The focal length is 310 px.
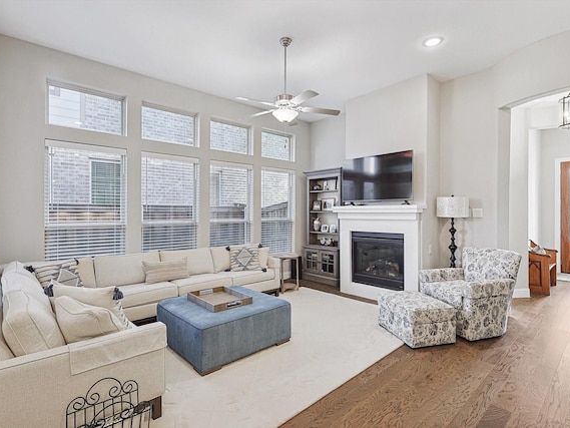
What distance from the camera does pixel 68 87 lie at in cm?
411

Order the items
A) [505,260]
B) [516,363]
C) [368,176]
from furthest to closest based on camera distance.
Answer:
[368,176] → [505,260] → [516,363]

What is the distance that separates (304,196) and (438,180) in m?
2.75

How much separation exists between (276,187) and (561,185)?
598cm

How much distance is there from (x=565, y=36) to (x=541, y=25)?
0.43 meters

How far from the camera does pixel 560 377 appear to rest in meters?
2.55

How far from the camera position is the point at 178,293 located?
3985mm

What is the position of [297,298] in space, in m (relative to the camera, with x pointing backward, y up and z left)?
(-5.05, -1.36, -0.20)

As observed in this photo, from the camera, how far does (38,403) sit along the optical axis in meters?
1.71

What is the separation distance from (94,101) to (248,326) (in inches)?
144

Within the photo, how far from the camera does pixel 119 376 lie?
6.48ft

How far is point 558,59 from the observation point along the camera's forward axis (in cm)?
357

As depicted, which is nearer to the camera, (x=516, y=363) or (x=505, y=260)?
(x=516, y=363)

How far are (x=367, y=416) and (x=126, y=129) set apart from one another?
4.47 metres

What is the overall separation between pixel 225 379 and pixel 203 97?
431 cm

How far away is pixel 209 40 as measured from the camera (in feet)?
12.1

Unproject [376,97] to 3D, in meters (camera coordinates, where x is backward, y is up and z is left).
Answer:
(-5.16, 1.94, -1.52)

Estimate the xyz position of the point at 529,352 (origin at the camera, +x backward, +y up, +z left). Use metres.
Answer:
(-3.00, -1.36, -2.40)

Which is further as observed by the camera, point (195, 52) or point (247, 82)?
point (247, 82)

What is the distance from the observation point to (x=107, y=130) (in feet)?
14.4

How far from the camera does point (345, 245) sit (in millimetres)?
5519

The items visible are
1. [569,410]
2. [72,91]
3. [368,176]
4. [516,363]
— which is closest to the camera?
[569,410]

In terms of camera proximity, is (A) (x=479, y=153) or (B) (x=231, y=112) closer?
(A) (x=479, y=153)
